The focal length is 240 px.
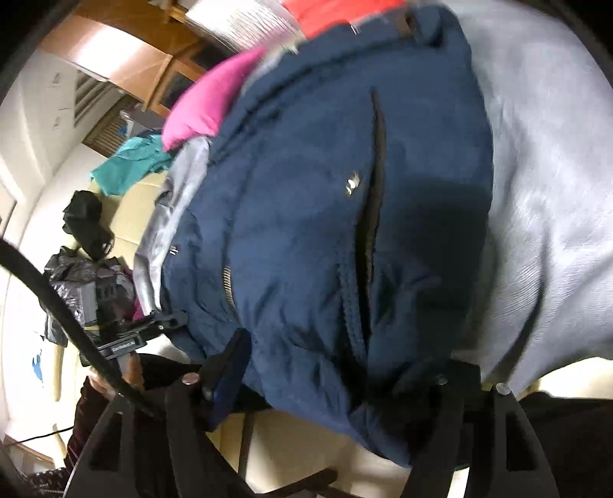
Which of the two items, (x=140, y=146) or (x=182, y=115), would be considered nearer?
(x=182, y=115)

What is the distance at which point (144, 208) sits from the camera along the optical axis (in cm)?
71.9

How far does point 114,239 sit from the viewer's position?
2.175 ft

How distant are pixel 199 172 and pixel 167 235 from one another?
18.8 centimetres

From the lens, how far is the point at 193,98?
0.520 meters

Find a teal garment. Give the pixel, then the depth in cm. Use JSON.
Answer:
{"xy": [130, 164], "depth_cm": 76.4}

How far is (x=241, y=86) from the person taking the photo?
0.589 m

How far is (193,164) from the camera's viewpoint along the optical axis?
0.695m

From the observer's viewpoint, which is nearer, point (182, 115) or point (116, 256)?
point (182, 115)

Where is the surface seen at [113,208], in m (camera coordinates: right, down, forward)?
(-0.859, -0.264, 0.728)

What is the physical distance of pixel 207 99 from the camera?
521 millimetres

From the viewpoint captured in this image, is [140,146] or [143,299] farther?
[140,146]

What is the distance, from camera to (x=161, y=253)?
1.714ft

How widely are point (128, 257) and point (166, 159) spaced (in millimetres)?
431

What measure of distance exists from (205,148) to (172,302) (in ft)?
2.192

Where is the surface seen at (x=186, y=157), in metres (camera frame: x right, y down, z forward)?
(-0.459, -0.413, 0.705)

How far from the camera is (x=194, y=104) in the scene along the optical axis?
52.2cm

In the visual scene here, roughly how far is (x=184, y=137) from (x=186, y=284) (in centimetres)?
68.5
